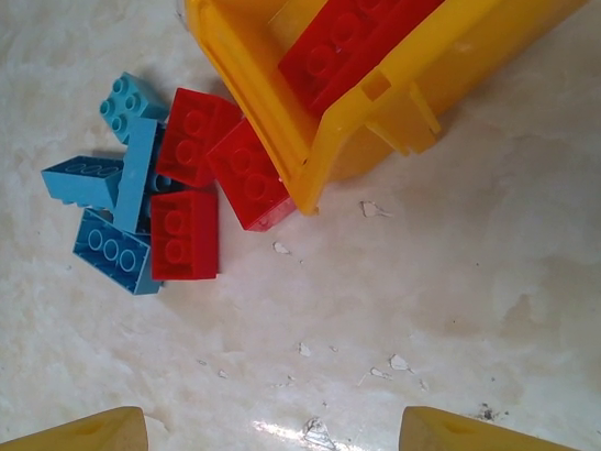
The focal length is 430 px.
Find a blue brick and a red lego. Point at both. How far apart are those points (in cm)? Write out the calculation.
Blue brick: pixel (132, 99), depth: about 25.7 cm
Red lego: pixel (202, 119), depth: about 22.7 cm
Gap across the image: about 5.2 cm
Depth gap = 25.7 - 22.7 = 3.0 cm
Straight-line distance = sqrt(gap across the image^2 + depth gap^2) = sqrt(5.2^2 + 3.0^2) = 6.0 cm
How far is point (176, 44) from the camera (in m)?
0.265
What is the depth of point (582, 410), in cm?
16.3
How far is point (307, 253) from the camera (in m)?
0.222
